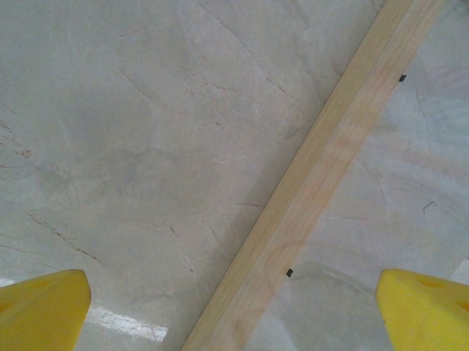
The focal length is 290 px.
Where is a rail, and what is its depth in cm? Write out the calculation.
Position in the image: (323, 169)
Opposite edges: (291, 162), (335, 188)
Size in the image = √((335 - 291)² + (188 - 162)²) = 51 px
Physical size ≈ 2.9 cm
Depth = focal length × physical size / size in the image = 290 × 2.9 / 51 = 16.5 cm
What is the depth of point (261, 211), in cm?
17.3
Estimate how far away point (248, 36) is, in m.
0.150
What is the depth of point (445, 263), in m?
0.252
